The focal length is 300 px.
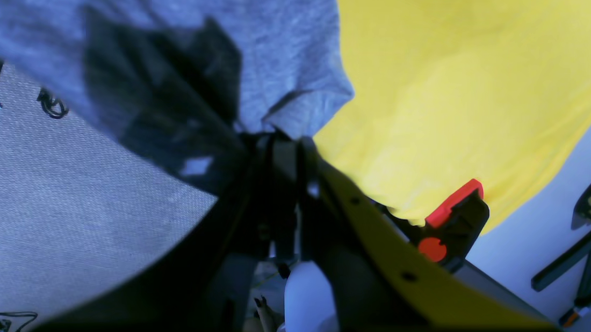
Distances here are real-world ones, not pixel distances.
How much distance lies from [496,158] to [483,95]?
8.3 cm

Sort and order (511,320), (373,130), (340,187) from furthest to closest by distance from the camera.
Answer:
(373,130)
(340,187)
(511,320)

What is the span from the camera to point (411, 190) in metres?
0.24

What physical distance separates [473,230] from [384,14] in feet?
0.66

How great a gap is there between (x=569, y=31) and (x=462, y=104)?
95 millimetres

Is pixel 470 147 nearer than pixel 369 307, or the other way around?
pixel 369 307

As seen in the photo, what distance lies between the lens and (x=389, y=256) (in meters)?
0.06

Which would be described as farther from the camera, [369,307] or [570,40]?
[570,40]

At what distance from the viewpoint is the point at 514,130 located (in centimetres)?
25.0

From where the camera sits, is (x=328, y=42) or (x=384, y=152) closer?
(x=328, y=42)

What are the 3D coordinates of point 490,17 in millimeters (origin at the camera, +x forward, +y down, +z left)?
(174, -87, -113)

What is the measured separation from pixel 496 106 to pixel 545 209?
0.27m

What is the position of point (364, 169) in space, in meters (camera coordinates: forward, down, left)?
(0.201, 0.002, -0.047)

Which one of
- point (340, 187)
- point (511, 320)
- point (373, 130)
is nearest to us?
point (511, 320)

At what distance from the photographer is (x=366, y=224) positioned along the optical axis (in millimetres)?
74

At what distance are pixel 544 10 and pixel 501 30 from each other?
35 millimetres

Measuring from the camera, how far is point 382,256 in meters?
0.06

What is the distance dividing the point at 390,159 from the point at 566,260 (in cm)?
54.1

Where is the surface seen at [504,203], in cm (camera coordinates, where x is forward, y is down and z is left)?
(29.6, 3.8, -20.9)

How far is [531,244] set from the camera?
0.44m

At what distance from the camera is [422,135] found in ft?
0.68

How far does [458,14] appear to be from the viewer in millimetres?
164

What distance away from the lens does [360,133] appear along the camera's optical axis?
18.1cm
